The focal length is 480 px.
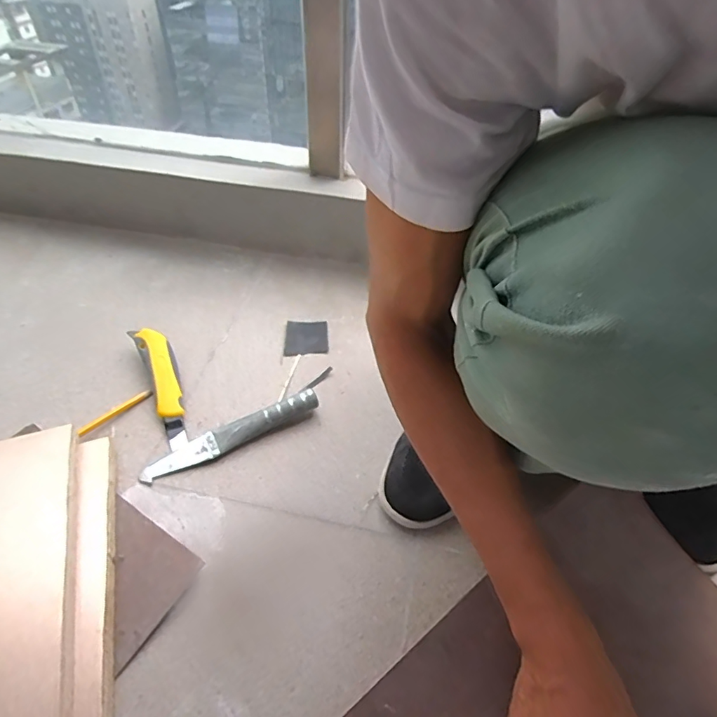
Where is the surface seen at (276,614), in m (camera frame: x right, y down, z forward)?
(-0.073, 0.226, 0.421)

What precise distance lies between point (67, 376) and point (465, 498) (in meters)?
0.54

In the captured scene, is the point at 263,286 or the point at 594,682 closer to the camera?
the point at 594,682

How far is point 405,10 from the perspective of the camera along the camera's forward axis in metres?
0.17

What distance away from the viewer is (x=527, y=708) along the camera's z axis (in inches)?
12.58

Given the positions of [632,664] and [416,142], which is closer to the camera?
[416,142]

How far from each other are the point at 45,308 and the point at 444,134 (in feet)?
2.30

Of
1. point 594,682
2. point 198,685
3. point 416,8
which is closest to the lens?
point 416,8

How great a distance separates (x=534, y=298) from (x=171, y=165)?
0.77m

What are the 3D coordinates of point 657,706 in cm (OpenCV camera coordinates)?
(23.4, 27.3, 37.4)

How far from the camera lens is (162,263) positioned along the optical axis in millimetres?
777

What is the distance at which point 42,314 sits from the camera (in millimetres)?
692

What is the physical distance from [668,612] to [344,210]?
626 mm

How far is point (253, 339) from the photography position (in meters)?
0.66

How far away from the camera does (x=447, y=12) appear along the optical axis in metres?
0.16

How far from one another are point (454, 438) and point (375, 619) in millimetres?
197

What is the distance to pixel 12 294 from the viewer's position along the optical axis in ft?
2.38

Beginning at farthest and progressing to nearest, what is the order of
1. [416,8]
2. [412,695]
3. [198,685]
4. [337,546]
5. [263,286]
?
[263,286], [337,546], [198,685], [412,695], [416,8]

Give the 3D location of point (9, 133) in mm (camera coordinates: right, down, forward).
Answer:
(-612, -395, 836)

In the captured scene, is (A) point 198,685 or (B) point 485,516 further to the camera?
(A) point 198,685

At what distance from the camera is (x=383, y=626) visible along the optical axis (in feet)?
1.35

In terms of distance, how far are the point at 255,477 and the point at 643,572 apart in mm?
382

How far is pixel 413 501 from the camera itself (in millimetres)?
471
